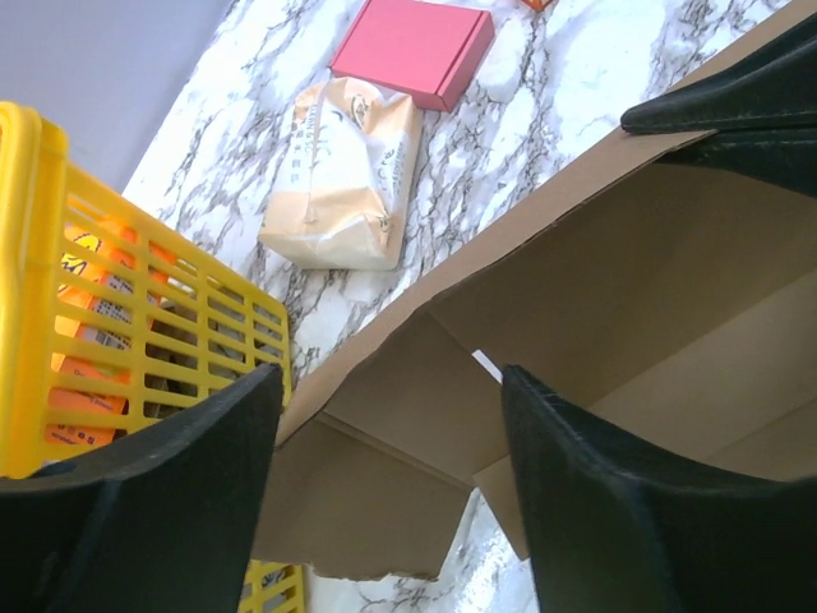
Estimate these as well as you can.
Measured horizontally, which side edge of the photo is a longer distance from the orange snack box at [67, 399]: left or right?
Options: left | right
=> right
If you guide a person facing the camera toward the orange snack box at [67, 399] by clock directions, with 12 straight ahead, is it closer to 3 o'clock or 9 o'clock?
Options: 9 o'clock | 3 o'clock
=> 3 o'clock
